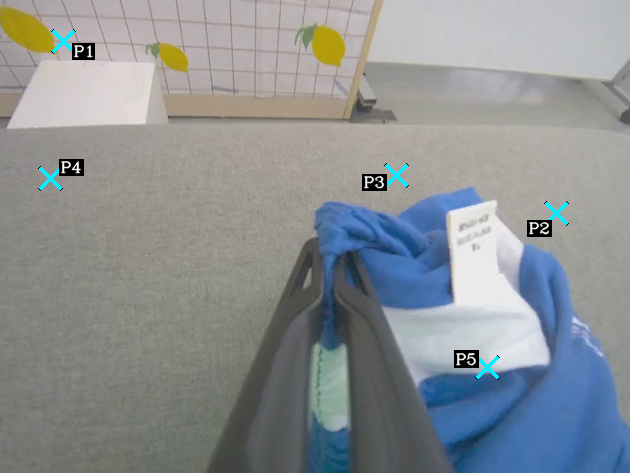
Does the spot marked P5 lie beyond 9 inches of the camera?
no

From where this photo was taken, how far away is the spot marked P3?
11.0 inches

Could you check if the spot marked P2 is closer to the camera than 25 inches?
yes

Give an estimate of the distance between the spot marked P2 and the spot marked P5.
10.1 inches

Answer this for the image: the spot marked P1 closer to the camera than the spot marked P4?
no

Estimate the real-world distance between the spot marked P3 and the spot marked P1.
28.2 inches

